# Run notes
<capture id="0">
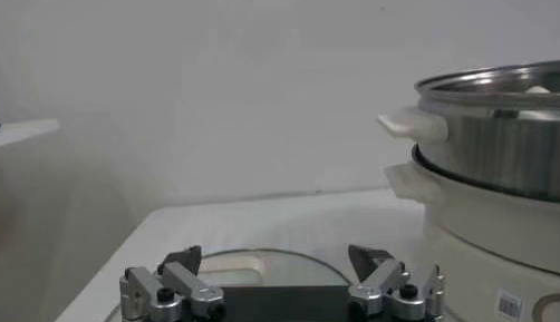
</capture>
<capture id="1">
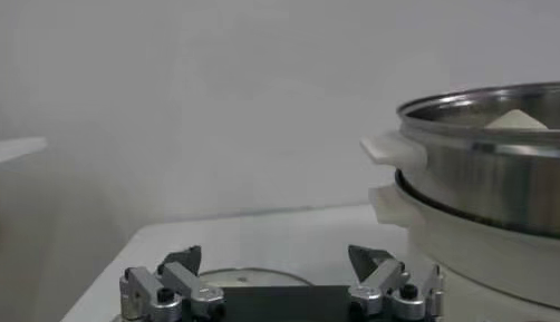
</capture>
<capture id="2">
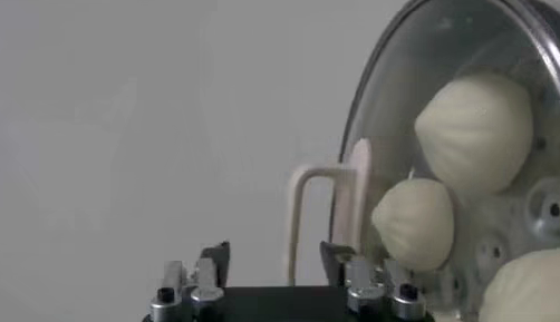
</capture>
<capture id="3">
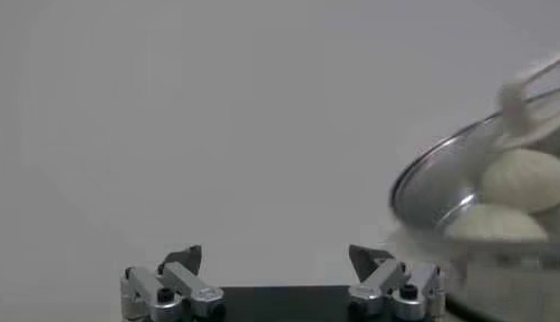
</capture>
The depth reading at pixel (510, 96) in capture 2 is 23.4 cm.
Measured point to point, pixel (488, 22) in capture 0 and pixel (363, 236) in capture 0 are 42.6 cm apart.
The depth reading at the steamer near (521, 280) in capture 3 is 21.0 cm.
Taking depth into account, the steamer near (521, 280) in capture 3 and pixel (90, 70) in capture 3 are 59.1 cm apart.
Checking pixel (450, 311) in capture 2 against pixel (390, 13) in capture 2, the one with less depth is pixel (450, 311) in capture 2.
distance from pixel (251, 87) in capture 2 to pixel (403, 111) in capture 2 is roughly 29.3 cm
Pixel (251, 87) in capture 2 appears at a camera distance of 55.6 cm.
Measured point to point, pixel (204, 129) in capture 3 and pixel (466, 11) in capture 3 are 47.0 cm apart.
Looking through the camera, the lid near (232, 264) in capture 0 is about 37.4 cm away.
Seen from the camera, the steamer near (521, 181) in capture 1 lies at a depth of 25.3 cm.
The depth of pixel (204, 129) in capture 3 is 58.5 cm.
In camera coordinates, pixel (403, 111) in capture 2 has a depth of 31.2 cm.
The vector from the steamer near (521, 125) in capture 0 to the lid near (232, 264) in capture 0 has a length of 27.5 cm.
